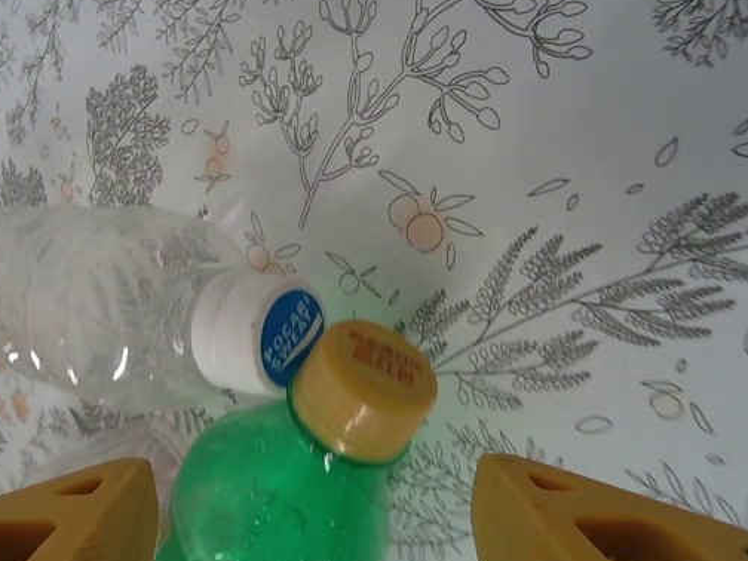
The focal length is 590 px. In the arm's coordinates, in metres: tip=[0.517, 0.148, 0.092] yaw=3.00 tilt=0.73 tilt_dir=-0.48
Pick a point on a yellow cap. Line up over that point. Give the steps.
Yellow cap: at (362, 386)
Going straight down, the gripper lands at: (445, 394)
Gap right in the picture ≈ -0.013 m
Gap up in the picture ≈ 0.003 m
Picture right, in the arm's axes = (cos(yaw), sin(yaw)) = (cos(3.00), sin(3.00)) = (-0.990, 0.141)
Picture up, in the arm's axes = (-sin(yaw), cos(yaw)) = (-0.141, -0.990)
Move = gap right × picture right + gap up × picture up = -0.013 × (-0.990, 0.141) + 0.003 × (-0.141, -0.990) = (0.012, -0.005) m
Target = tip + move = (0.517, 0.148) + (0.012, -0.005) = (0.529, 0.143) m
Distance to move = √(0.012² + (-0.005)²) = 0.013 m
Lined up before moving (within 0.02 m)? 0.013 < 0.02, so yes
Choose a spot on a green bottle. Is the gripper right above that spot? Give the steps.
Green bottle: at (266, 527)
Going straight down, the gripper lands at: (445, 394)
Gap right in the picture ≈ -0.032 m
Gap up in the picture ≈ -0.035 m
Picture right, in the arm's axes = (cos(yaw), sin(yaw)) = (cos(3.00), sin(3.00)) = (-0.990, 0.141)
Picture up, in the arm's axes = (-sin(yaw), cos(yaw)) = (-0.141, -0.990)
Move = gap right × picture right + gap up × picture up = -0.032 × (-0.990, 0.141) + (-0.035) × (-0.141, -0.990) = (0.037, 0.030) m
Target = tip + move = (0.517, 0.148) + (0.037, 0.030) = (0.554, 0.178) m
Distance to move = √(0.037² + 0.030²) = 0.048 m
Lined up (within 0.02 m)? 0.048 ≥ 0.02, so no
